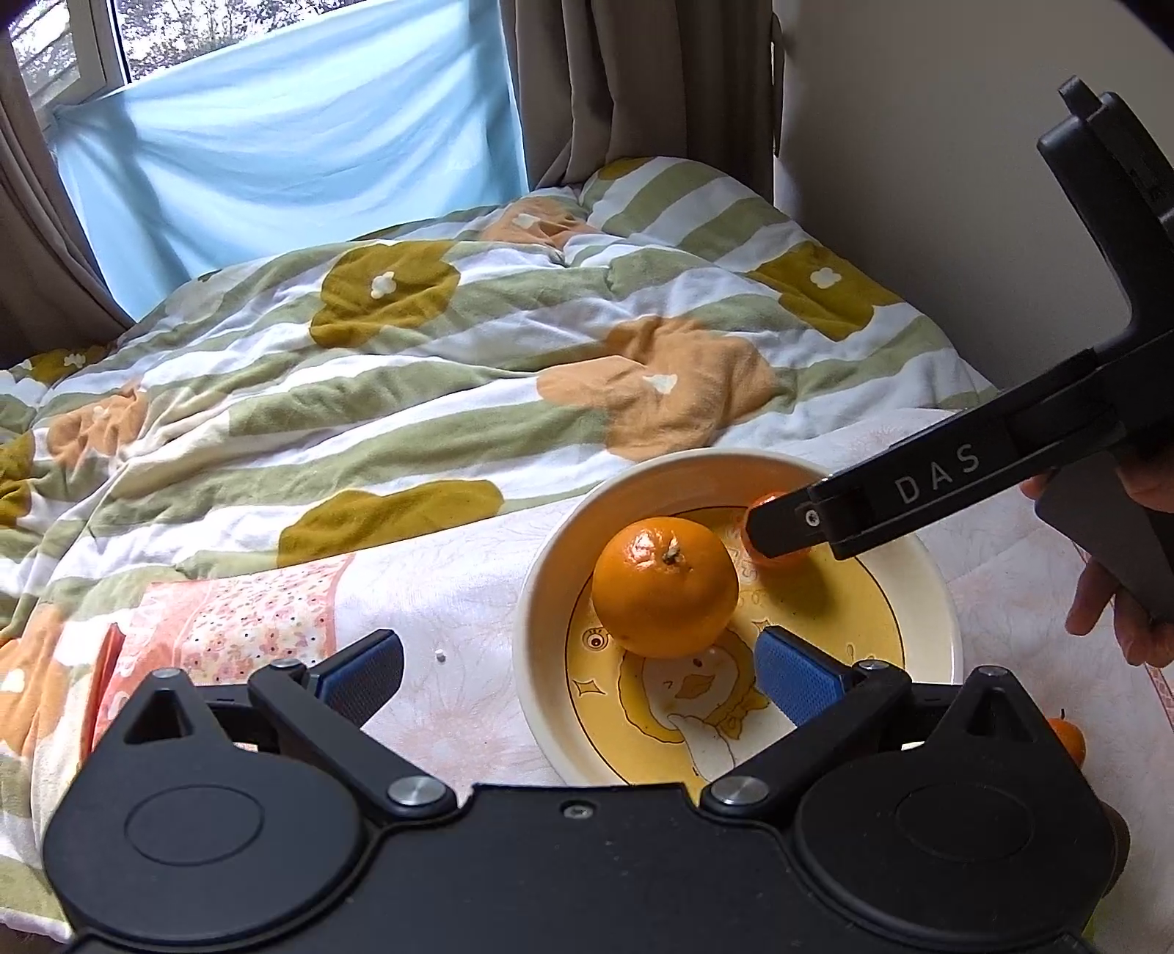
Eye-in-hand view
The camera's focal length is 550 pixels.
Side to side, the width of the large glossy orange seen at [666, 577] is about 0.062 m.
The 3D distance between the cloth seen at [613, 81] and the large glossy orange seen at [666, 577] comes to 1.064 m.
